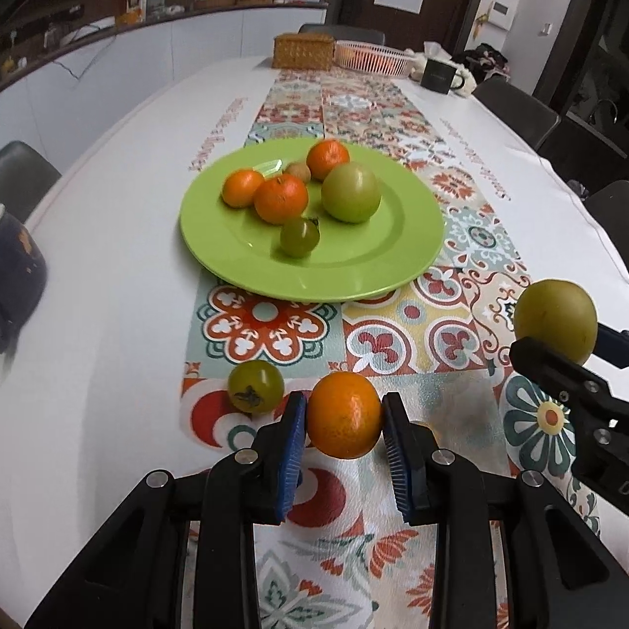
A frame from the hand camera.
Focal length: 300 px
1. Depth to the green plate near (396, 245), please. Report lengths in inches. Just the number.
8.7
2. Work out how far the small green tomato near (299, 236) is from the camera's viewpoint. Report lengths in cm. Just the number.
19.1
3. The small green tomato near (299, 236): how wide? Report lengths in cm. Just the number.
2.7
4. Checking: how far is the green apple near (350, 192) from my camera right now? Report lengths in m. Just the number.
0.210
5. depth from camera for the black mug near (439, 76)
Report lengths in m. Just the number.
0.578
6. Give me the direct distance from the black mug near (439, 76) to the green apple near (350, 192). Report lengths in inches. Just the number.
28.3
